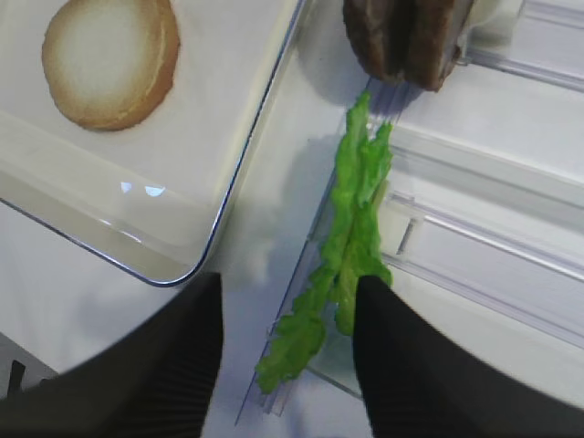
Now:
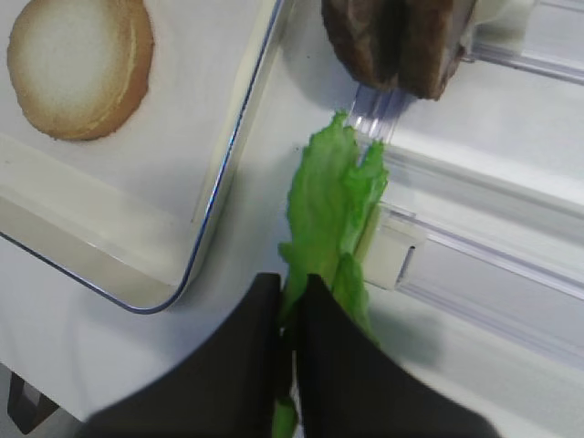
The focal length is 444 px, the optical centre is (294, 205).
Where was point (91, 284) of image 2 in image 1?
[114, 259]
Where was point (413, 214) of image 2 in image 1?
[412, 198]
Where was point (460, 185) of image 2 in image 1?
[454, 172]
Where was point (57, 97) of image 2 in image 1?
[89, 89]
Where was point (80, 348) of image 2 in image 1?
[96, 324]
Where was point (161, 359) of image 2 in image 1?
hidden
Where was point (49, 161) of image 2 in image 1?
[75, 149]
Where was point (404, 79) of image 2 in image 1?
[410, 69]
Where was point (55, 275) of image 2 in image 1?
[75, 256]
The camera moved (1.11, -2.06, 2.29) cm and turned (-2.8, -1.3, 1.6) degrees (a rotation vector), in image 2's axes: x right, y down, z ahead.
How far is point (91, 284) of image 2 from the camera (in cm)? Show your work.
In image 1: (114, 259)
Lens distortion: small
With the camera's turn undone = (114, 259) rotated by (2.8, 1.3, -1.6) degrees = (128, 242)
Disparity in y = 242 - 284 = -42 px
Pixels from centre = 242 - 205 = 37 px
Depth = (focal length · move down - pixels from centre · move ahead) / disparity = (444 · (-2.06) - 37 · 2.29) / (-42) = (-914.64 - 84.73) / (-42) = -999.37 / (-42) = 23.8 cm
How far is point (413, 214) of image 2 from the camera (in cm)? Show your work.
In image 1: (412, 198)
Lens distortion: small
With the camera's turn undone = (412, 198) rotated by (2.8, 1.3, -1.6) degrees = (423, 173)
Disparity in y = 173 - 214 = -41 px
Pixels from centre = 173 - 205 = -32 px
Depth = (focal length · move down - pixels from centre · move ahead) / disparity = (444 · (-2.06) - (-32) · 2.29) / (-41) = (-914.64 - (-73.28)) / (-41) = -841.36 / (-41) = 20.5 cm
